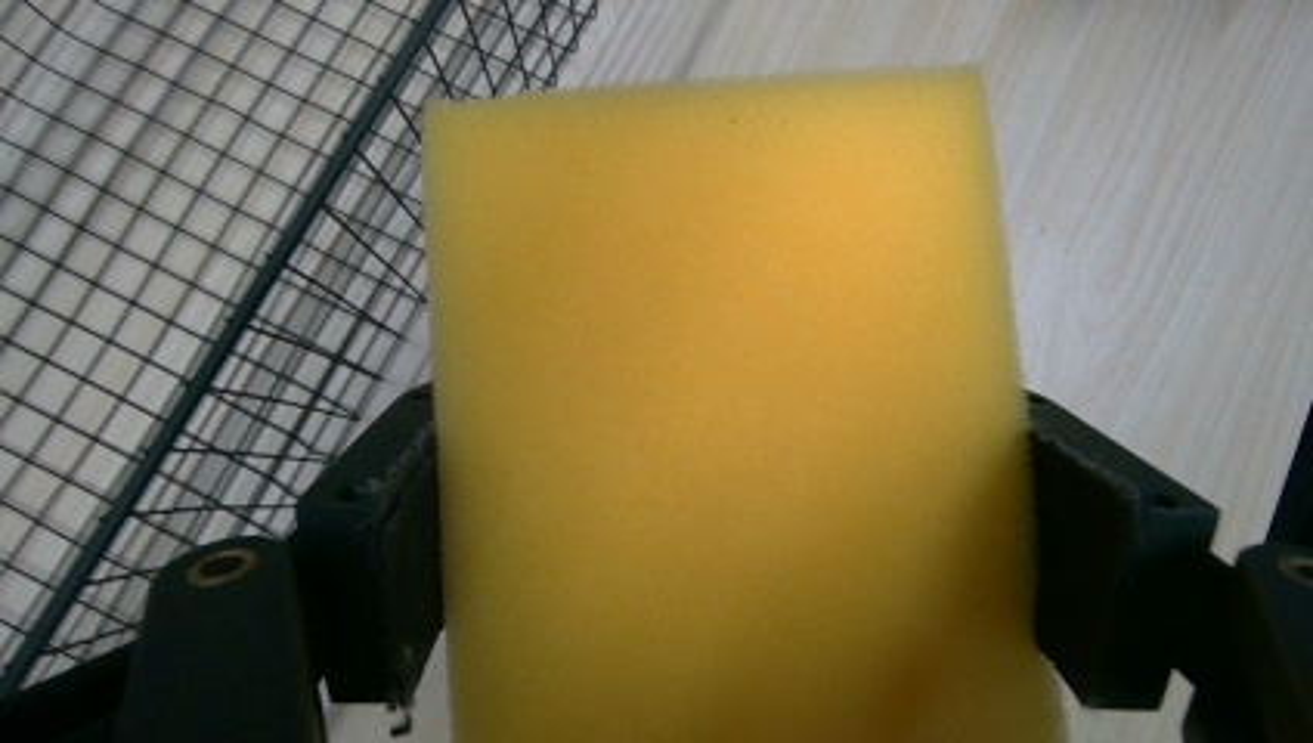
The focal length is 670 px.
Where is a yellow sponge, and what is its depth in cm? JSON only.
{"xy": [735, 496], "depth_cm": 7.5}
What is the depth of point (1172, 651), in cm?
6.8
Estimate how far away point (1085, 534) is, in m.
0.071
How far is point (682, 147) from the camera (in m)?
0.077
